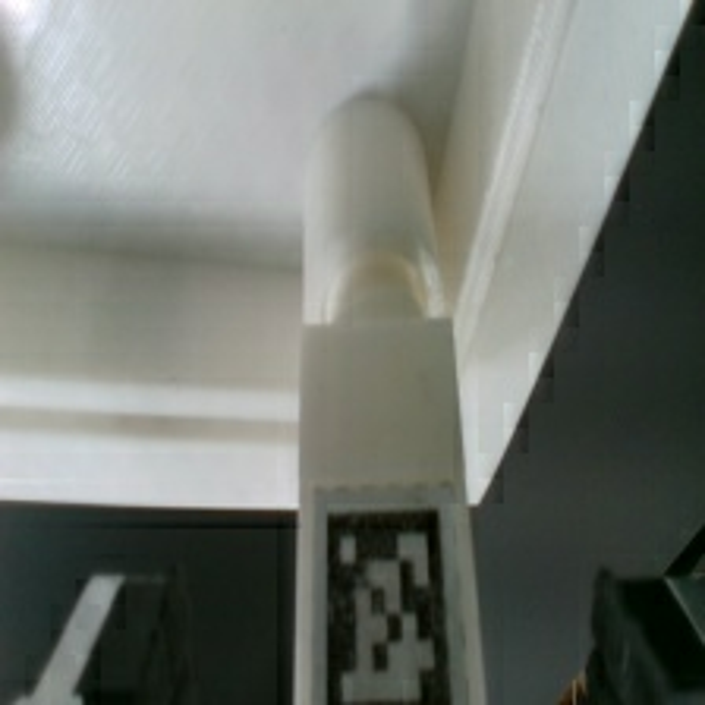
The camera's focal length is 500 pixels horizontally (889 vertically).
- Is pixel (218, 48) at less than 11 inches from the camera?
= Yes
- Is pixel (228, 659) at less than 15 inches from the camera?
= Yes
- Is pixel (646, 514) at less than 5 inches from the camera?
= No
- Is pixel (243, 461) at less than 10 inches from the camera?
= Yes
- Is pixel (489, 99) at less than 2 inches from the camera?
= No
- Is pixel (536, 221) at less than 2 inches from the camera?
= No
